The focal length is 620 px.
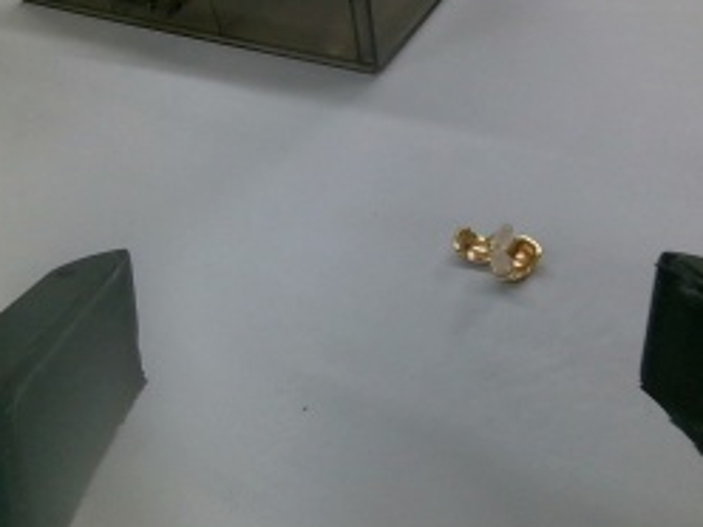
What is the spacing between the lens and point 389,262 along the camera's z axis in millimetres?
183

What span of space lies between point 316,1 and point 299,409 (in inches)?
6.00

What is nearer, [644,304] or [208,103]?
[644,304]

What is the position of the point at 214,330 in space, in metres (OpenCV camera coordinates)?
(-0.039, 0.019, 0.177)

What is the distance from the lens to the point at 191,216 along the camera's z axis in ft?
0.677

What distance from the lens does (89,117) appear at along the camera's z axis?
251 mm

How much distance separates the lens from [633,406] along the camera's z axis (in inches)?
5.78

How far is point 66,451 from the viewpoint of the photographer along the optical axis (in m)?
0.073

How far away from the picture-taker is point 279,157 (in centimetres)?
21.9

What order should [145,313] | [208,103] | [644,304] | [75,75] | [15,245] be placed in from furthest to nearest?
1. [75,75]
2. [208,103]
3. [15,245]
4. [145,313]
5. [644,304]

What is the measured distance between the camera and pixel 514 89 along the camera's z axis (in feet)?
0.734

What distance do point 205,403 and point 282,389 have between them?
2.1cm

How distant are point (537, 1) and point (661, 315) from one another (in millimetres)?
205

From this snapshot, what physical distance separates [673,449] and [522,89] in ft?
0.440

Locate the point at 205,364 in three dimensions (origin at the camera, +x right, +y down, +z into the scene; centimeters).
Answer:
(-4.0, 2.8, 17.0)

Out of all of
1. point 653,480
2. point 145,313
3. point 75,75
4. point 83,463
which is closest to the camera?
point 83,463

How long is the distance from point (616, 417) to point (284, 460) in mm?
79

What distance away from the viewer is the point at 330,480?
0.478 feet

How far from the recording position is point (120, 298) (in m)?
0.088

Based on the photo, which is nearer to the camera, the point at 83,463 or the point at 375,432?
the point at 83,463

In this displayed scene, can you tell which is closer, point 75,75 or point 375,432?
point 375,432

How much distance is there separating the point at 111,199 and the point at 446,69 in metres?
0.135

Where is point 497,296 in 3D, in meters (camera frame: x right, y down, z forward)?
(0.040, 0.009, 0.170)
